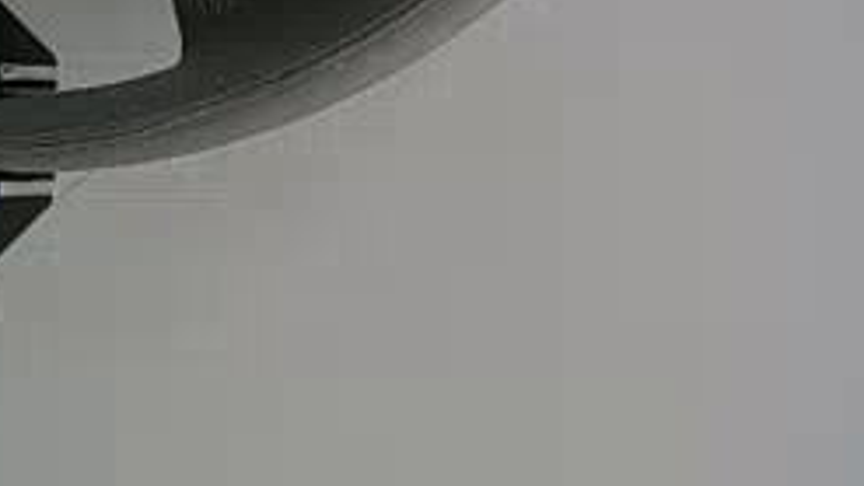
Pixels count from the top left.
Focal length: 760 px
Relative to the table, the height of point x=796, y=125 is 0.0 centimetres.
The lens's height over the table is 21.4 centimetres.
